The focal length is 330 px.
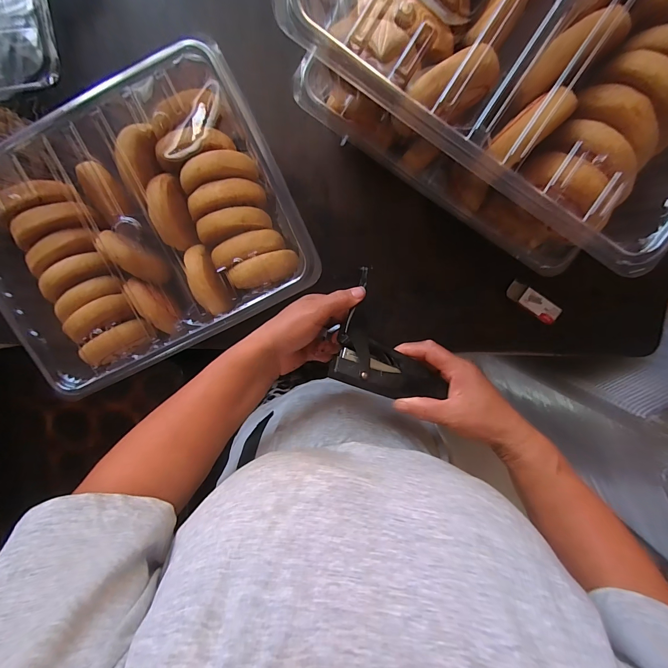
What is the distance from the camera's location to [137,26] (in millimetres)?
515

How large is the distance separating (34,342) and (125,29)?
1.647ft

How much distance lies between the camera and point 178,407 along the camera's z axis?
11.95 inches

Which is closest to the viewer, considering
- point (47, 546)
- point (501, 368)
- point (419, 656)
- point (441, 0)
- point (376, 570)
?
point (419, 656)

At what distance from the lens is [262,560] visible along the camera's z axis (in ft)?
0.629

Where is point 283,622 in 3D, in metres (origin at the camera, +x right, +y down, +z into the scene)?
(-0.025, 0.143, 0.164)

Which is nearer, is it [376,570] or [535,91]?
[376,570]

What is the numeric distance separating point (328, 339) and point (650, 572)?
13.41 inches

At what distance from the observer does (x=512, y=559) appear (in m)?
0.208

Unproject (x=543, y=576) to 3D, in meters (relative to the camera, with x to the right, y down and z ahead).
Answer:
(0.129, 0.149, 0.203)

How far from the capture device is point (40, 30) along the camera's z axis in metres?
0.412

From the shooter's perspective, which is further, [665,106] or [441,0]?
[665,106]

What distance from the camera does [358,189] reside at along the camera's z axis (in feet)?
1.678

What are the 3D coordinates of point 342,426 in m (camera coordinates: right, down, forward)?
(0.009, 0.103, 0.369)

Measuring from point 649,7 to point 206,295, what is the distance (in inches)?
20.79

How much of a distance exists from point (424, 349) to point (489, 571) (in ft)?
0.635

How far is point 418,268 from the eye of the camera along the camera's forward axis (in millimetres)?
530

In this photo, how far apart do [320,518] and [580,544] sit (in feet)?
0.788

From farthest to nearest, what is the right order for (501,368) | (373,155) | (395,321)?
(501,368) > (395,321) > (373,155)

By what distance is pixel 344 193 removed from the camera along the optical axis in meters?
0.514

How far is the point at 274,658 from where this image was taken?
0.150 meters

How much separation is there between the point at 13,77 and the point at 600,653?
802 millimetres

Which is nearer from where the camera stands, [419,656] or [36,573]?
[419,656]
